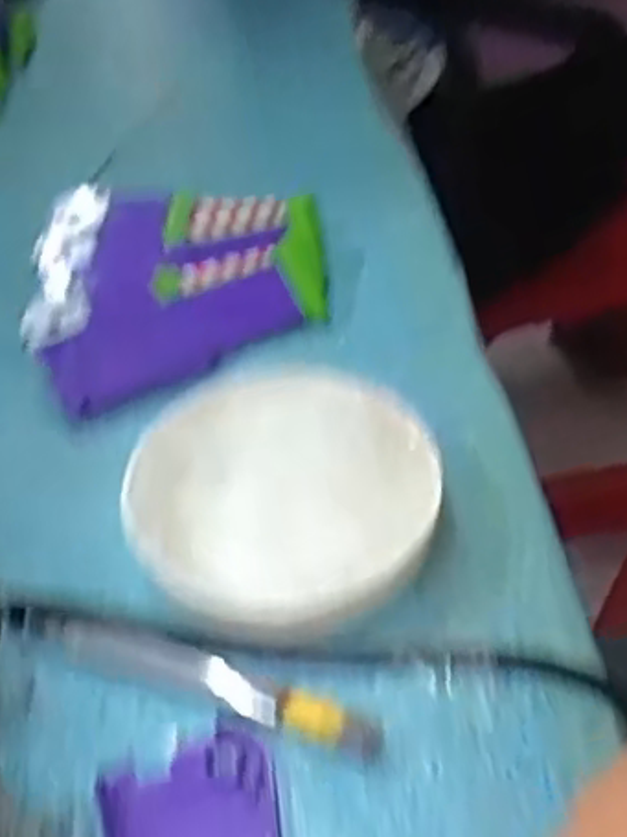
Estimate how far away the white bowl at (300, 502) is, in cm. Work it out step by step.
Edges: (118, 498), (444, 498)
True size parallel to the image plane ≈ 11.3 cm
Size in the image = 444 − 118 = 326 px
Focal length ≈ 1070 px
Distance from the camera = focal length × true size / size in the image = 1070 × 11.3 / 326 = 37.1 cm
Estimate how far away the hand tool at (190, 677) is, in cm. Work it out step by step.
Edges: (29, 620), (380, 742)
True size parallel to the image plane ≈ 12.0 cm
Size in the image = √((380 − 29)² + (742 − 620)²) = 372 px
Distance from the camera = focal length × true size / size in the image = 1070 × 12.0 / 372 = 34.5 cm
